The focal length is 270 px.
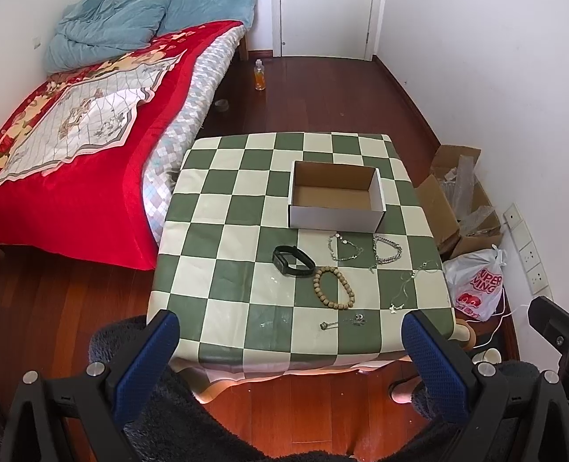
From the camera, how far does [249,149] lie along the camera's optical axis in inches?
26.93

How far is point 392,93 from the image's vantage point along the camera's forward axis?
1.783 m

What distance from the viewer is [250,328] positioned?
1.419ft

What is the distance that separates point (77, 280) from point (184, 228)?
2.785ft

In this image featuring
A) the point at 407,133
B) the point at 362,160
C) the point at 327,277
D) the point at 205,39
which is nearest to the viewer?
the point at 327,277

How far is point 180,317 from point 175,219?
224 mm

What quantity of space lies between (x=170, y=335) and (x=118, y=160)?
0.670 meters

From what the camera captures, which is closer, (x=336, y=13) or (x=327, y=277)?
(x=327, y=277)

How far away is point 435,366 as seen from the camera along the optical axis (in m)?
0.077

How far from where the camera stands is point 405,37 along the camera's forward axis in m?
1.452

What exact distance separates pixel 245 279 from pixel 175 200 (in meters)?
0.263

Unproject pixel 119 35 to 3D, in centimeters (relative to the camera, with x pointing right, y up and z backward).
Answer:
(-114.6, 135.5, -123.2)

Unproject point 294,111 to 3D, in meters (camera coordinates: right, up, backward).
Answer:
(0.062, 0.750, -1.585)

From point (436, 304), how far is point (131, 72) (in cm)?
154.9

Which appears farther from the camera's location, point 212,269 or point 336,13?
point 336,13

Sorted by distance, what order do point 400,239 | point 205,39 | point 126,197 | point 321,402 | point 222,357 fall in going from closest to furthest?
point 222,357, point 400,239, point 126,197, point 321,402, point 205,39

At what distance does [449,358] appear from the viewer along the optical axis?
0.072 metres

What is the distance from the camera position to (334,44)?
6.745 ft

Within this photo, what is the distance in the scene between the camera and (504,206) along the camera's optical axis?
81.9 centimetres

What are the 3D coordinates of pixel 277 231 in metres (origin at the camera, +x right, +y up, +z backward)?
(-0.015, -0.002, -0.540)

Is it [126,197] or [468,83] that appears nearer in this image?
[126,197]

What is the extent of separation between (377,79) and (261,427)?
2389mm

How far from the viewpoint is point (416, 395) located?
0.541 m
